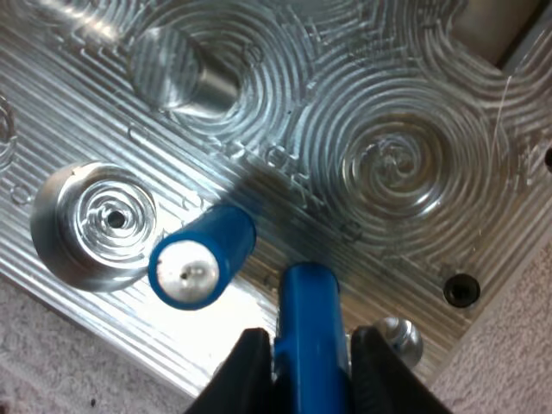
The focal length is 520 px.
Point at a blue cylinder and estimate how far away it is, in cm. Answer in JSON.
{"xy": [196, 260], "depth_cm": 11.4}
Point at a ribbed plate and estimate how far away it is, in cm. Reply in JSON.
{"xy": [380, 153], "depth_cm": 15.3}
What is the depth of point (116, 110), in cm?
15.6
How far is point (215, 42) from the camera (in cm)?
15.0
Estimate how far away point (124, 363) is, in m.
0.230
